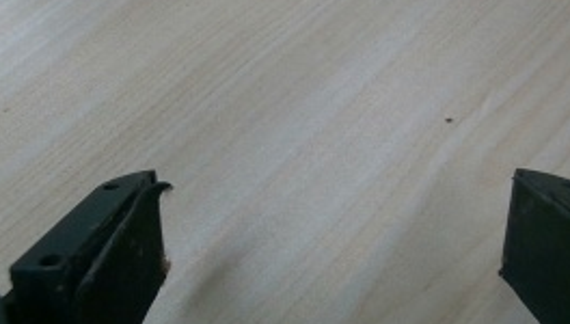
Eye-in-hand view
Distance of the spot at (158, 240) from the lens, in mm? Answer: 94 millimeters
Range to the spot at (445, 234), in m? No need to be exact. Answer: 0.12 meters
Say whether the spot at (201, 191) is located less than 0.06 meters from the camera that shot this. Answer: No
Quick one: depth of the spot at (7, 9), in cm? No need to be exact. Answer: 16 centimeters
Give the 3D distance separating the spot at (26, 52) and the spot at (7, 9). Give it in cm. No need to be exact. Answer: 2 centimeters
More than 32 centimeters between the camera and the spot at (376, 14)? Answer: No
